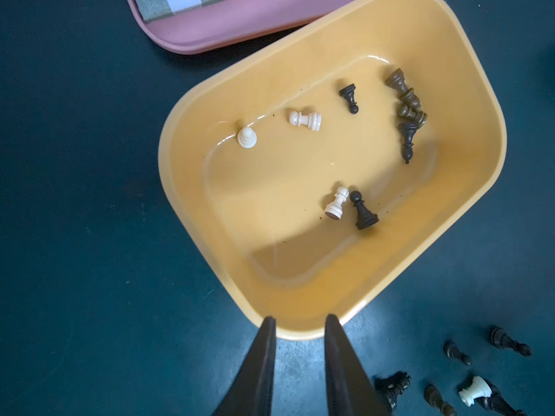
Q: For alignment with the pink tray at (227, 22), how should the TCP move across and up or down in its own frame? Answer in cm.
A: 6.0 cm to the left and 12.6 cm up
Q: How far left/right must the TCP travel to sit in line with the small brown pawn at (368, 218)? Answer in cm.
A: 6.1 cm to the right
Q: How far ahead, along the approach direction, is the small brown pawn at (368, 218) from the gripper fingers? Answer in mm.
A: 116 mm
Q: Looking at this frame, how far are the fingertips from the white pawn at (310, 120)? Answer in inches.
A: 6.4 in
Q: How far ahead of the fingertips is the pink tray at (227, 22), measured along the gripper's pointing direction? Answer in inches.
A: 6.9 in
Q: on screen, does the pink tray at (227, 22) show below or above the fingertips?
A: above
